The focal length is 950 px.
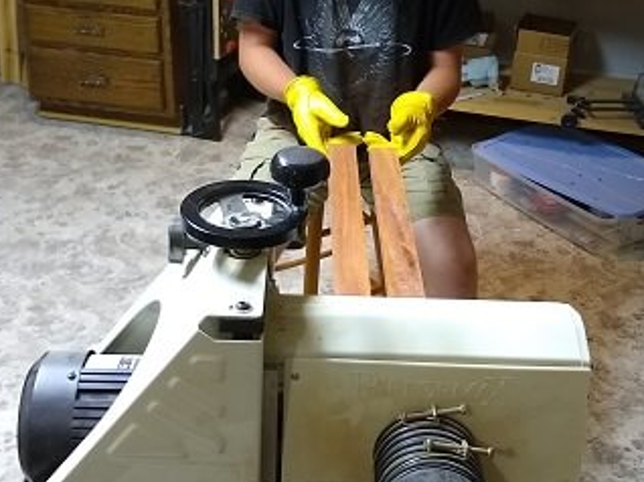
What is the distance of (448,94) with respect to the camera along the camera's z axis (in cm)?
199

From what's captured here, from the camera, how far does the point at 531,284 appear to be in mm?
2742

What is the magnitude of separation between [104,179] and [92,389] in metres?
2.24

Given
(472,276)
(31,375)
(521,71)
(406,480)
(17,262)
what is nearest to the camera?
(406,480)

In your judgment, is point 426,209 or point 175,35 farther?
point 175,35

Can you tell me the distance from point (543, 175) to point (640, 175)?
1.04ft

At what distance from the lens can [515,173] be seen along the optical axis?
10.2ft

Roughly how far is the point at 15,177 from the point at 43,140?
312mm

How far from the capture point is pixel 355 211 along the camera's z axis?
4.65 feet

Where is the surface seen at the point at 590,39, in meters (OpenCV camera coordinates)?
(1.04, -0.78, 3.63)

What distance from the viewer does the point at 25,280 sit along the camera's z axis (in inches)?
105

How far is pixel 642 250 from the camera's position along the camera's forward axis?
9.63 ft

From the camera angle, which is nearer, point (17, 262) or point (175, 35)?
point (17, 262)

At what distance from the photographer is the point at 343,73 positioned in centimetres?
206

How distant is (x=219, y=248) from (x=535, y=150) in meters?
2.41

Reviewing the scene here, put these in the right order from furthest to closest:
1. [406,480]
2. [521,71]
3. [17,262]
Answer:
[521,71]
[17,262]
[406,480]

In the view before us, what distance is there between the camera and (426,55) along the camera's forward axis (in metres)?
2.08

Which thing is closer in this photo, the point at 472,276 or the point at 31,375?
the point at 31,375

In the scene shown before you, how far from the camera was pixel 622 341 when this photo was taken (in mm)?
2499

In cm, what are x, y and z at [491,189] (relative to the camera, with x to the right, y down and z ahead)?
(59, -18, 329)

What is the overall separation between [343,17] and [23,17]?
2.02 meters

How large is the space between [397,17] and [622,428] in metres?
1.07

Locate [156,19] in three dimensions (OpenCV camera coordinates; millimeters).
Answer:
(-580, -782, 3371)
